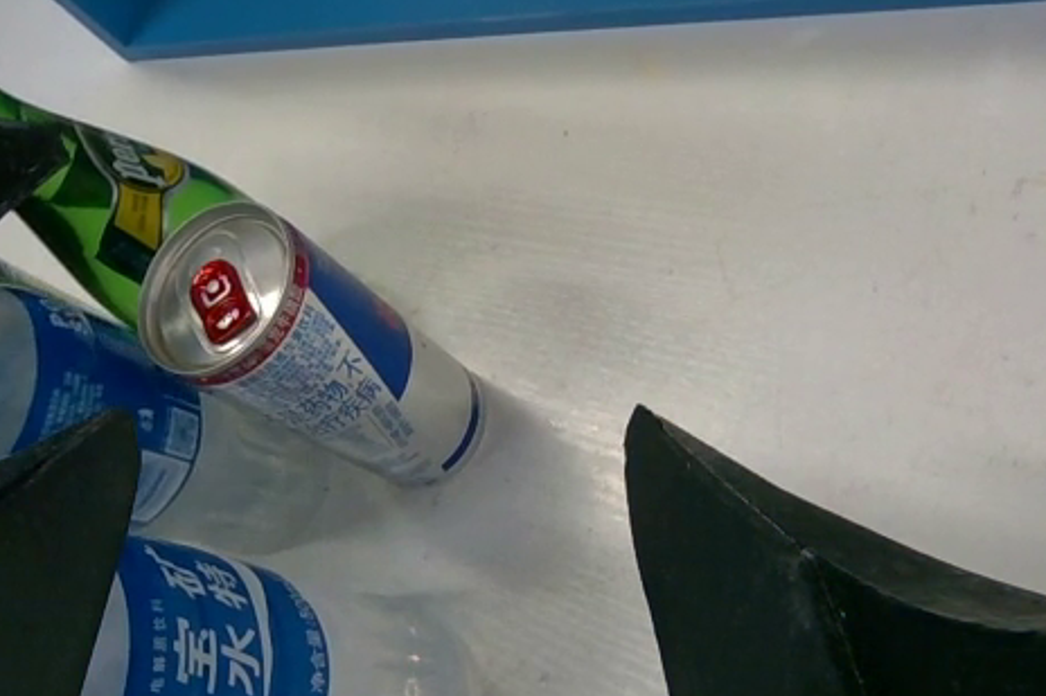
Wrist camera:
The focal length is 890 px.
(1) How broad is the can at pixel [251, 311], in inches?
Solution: 1.8 inches.
